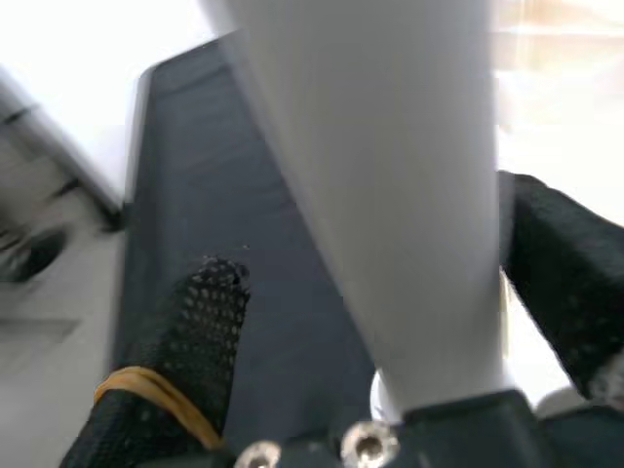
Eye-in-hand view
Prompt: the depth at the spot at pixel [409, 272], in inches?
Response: That's 2.6 in.

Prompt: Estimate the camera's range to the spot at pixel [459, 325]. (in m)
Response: About 0.074 m from the camera.

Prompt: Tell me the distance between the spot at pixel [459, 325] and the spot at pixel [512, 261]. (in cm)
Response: About 1.7 cm, straight-line.

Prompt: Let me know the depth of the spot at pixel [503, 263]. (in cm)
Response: I'd say 8.0 cm.

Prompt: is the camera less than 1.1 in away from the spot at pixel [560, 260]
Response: No

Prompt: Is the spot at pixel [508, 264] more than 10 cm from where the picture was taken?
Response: No

